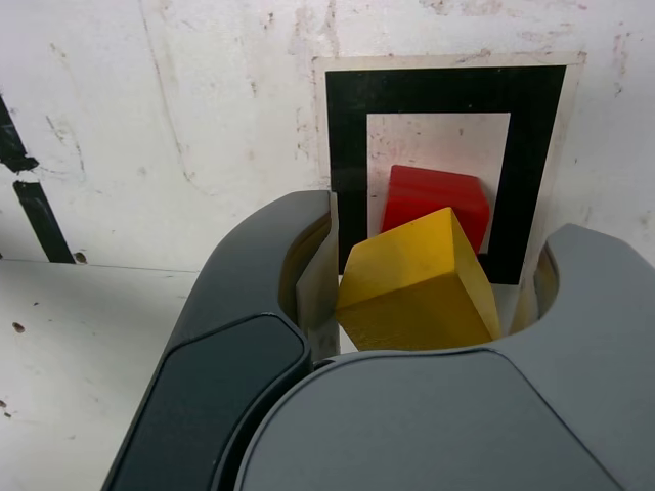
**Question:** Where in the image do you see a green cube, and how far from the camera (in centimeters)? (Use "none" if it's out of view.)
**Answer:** none

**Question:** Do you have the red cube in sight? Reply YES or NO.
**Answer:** YES

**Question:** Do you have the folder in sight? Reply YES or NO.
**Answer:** NO

